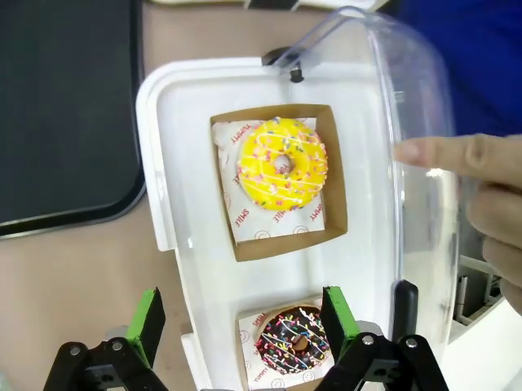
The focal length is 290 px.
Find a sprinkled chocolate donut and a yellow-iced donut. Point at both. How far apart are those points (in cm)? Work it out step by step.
Sprinkled chocolate donut: at (292, 345), depth ≈ 30.7 cm
Yellow-iced donut: at (276, 191), depth ≈ 28.3 cm
Difference in the image plane ≈ 17.6 cm
Depth difference = 30.7 − 28.3 = 2.4 cm
Distance = √(difference in the image plane² + depth difference²) = √(17.6² + 2.4²) = 17.8 cm
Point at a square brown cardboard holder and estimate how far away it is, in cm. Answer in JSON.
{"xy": [258, 248], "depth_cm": 30.3}
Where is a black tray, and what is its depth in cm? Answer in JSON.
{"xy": [71, 73], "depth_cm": 24.7}
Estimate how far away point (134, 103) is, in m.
0.272
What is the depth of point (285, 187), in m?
0.286
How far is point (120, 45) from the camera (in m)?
0.260
